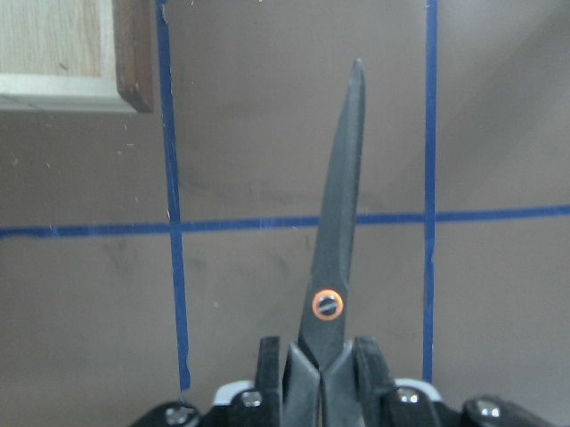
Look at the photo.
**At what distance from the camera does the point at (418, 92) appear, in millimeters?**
About 384 mm

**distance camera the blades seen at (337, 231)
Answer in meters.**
About 0.141 m

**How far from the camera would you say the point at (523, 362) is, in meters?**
About 0.431 m

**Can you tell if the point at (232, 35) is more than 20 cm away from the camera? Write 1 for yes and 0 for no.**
1

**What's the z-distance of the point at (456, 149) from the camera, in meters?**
About 0.395 m

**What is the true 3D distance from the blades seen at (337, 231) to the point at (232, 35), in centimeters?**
About 28.0 cm

